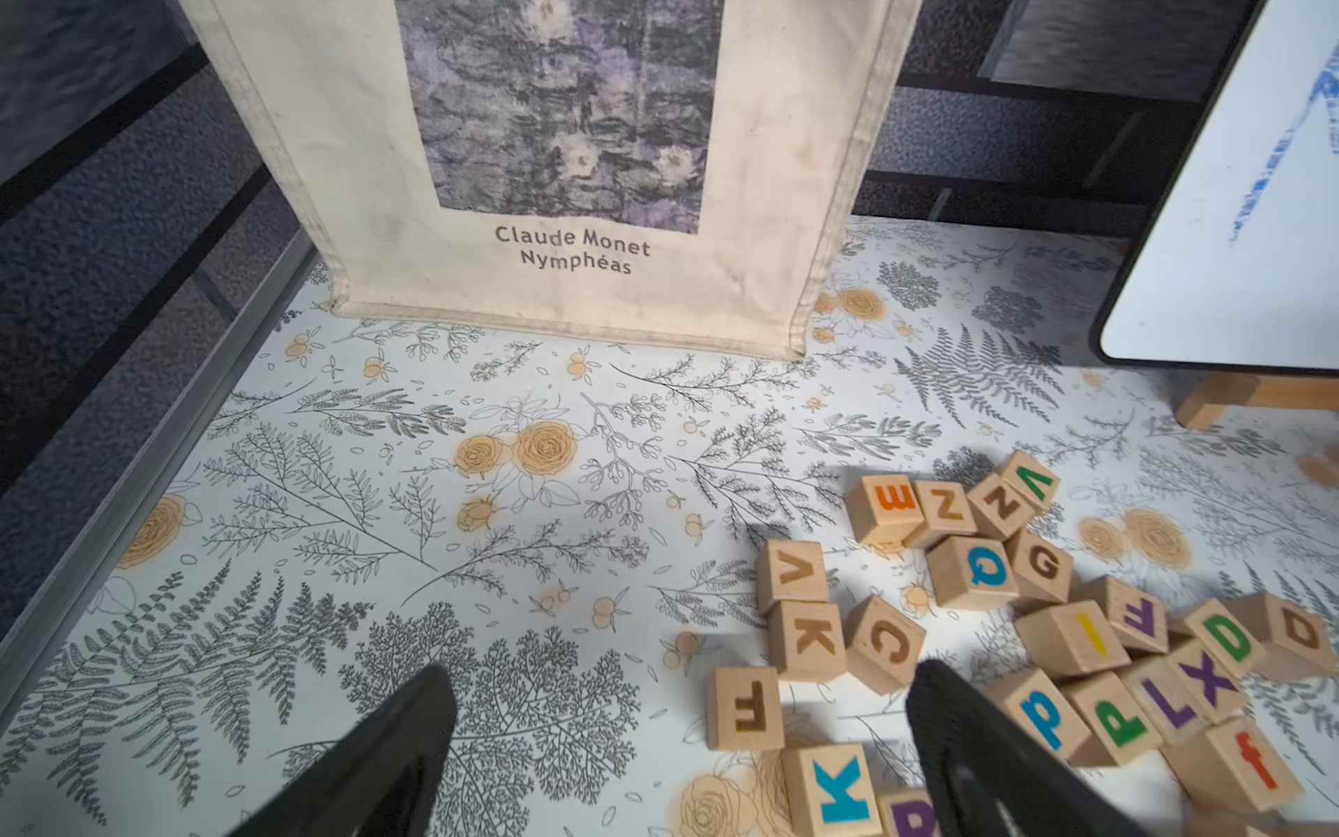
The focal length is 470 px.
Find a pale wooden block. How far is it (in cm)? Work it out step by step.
Position in the image: (746, 725)
Opposite edges: (707, 709), (781, 708)
Size in pixels = √((781 - 707)² + (709 - 708)²) = 74 px
Actual size ≈ 3.3 cm
Distance from the camera = focal length · actual size / size in pixels = 470 · 3.3 / 74 = 21.0 cm
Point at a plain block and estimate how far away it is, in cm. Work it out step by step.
Position in the image: (886, 637)
Opposite edges: (858, 678), (904, 614)
Size in pixels = √((904 - 858)² + (678 - 614)²) = 79 px
Actual size ≈ 3.8 cm
Distance from the camera = focal length · actual size / size in pixels = 470 · 3.8 / 79 = 22.6 cm
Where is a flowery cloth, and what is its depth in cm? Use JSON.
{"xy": [504, 507], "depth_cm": 28.3}
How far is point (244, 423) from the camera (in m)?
0.298
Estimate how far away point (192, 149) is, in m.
0.364
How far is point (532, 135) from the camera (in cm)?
27.4
